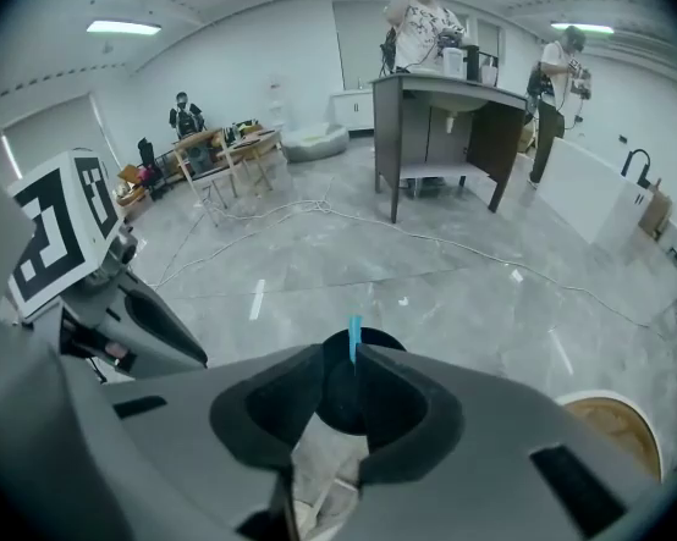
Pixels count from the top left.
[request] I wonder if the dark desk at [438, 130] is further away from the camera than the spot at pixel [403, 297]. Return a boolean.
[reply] True
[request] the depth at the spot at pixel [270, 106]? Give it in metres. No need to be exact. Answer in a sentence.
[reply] The spot at pixel [270, 106] sits 2.34m from the camera.
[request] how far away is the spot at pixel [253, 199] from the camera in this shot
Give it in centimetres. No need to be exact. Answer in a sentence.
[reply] The estimated depth of the spot at pixel [253, 199] from the camera is 148cm.
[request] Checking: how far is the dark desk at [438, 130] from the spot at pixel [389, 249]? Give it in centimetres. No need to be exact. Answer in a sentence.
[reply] The straight-line distance between the dark desk at [438, 130] and the spot at pixel [389, 249] is 92cm.
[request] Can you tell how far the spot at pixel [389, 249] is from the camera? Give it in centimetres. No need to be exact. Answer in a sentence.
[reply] The depth of the spot at pixel [389, 249] is 88cm.
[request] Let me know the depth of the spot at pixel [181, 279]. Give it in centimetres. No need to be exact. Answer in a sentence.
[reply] The distance between the lens and the spot at pixel [181, 279] is 93cm.
